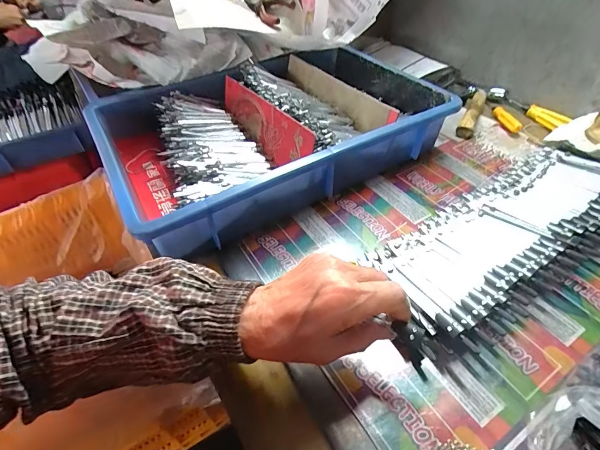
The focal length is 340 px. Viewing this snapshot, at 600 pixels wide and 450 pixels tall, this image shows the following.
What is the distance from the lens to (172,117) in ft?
1.577

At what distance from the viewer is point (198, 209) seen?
31.5cm

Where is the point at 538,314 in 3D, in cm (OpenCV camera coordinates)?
(22.1, 8.3, 31.5)

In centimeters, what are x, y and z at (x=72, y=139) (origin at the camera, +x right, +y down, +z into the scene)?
(-52.0, -19.7, 77.4)

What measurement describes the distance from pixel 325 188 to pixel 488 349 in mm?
233

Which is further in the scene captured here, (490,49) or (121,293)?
(490,49)

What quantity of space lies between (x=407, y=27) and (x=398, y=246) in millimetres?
564

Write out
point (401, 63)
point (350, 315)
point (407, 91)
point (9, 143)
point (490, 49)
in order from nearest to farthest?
point (350, 315) → point (407, 91) → point (490, 49) → point (401, 63) → point (9, 143)

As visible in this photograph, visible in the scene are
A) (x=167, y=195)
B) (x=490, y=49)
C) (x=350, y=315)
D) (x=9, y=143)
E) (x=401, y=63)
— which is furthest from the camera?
(x=9, y=143)

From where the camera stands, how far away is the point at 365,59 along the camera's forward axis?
0.541 metres

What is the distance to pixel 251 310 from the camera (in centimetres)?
22.9

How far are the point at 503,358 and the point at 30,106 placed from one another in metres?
0.994

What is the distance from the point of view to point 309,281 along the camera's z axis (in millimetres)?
221

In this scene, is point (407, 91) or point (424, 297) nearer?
point (424, 297)

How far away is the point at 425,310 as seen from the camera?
0.977ft

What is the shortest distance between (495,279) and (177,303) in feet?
0.902

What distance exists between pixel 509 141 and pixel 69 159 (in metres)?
0.915

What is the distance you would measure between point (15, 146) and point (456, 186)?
0.895 m

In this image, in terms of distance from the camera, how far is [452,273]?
0.320 m

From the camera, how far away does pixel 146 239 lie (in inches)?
12.01

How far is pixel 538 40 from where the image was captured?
1.693ft

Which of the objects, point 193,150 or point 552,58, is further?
point 552,58

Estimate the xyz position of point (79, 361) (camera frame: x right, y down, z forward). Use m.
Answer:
(-0.156, 0.096, 0.239)
